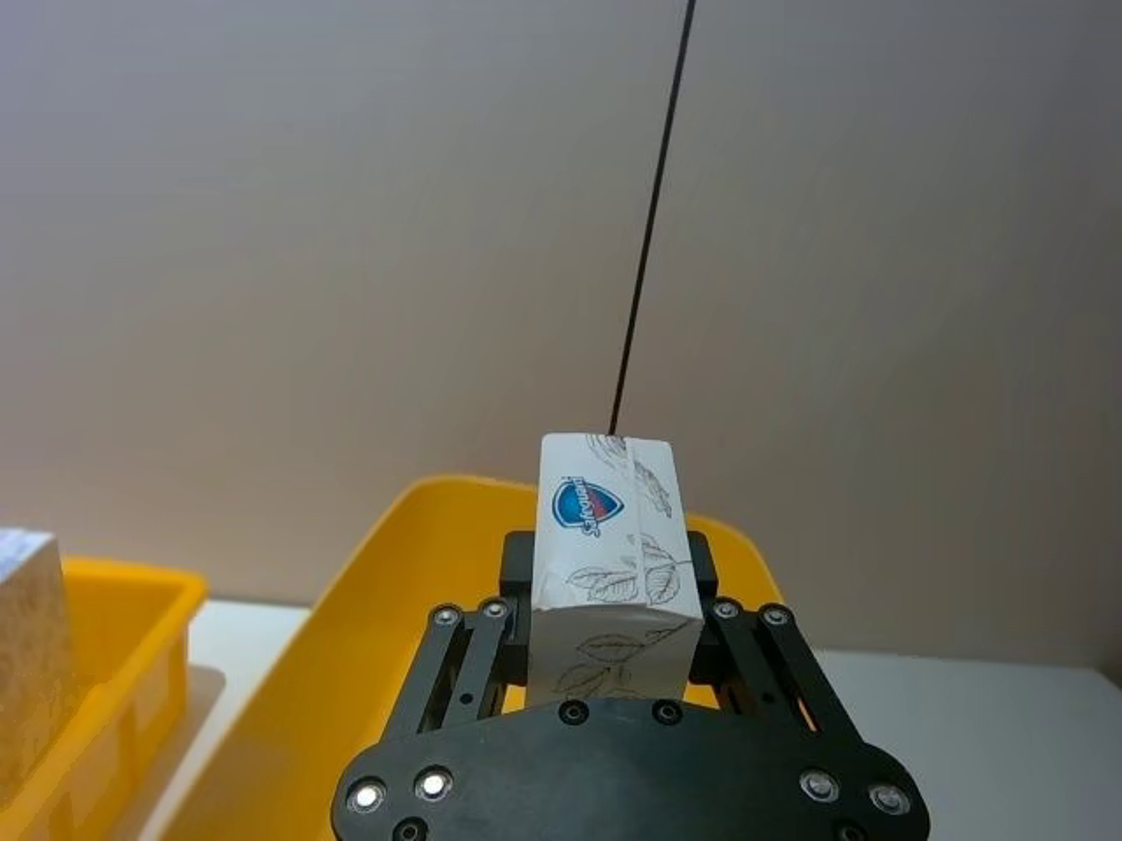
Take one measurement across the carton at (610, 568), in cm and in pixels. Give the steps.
Actual span ≈ 3.4 cm
Edge pixels: (533, 568), (693, 568)
Apparent span = 693 - 533 = 160 px
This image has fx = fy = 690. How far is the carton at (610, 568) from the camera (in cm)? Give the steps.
Distance from the camera = focal length * actual span / apparent span = 690 * 3.4 / 160 = 14.7 cm
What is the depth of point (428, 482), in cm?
40.1
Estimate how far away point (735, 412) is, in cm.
44.5
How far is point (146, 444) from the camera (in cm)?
42.1
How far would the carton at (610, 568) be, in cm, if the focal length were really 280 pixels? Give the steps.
Distance from the camera = focal length * actual span / apparent span = 280 * 3.4 / 160 = 6.0 cm
